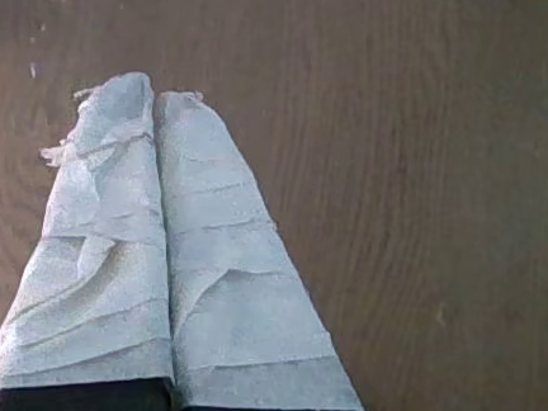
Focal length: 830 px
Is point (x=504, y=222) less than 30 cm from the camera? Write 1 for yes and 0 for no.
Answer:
0
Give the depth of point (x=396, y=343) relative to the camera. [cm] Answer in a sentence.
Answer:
Point (x=396, y=343) sits 62.2 cm from the camera.
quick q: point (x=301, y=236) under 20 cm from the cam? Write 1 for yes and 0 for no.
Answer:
0
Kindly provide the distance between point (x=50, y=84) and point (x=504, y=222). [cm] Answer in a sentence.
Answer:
The Euclidean distance from point (x=50, y=84) to point (x=504, y=222) measures 33.9 cm.
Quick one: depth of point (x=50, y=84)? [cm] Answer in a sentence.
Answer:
From the viewpoint of this photo, point (x=50, y=84) is 57.6 cm away.
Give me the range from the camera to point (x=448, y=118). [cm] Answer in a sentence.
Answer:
The scene depth at point (x=448, y=118) is 63.8 cm.
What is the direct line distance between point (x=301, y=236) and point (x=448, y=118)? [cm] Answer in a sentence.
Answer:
Point (x=301, y=236) and point (x=448, y=118) are 13.7 cm apart.
